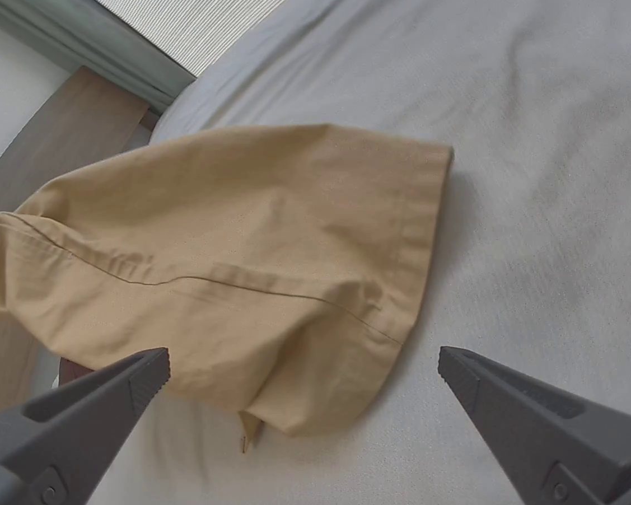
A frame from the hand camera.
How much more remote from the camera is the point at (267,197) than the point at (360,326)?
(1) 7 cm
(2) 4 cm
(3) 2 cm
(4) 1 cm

2

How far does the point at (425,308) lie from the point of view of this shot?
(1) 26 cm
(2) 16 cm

2

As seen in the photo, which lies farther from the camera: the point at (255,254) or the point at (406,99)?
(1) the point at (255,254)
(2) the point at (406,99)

2

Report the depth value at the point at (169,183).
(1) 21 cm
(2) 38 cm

1

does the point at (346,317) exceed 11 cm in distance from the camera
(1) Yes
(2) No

1

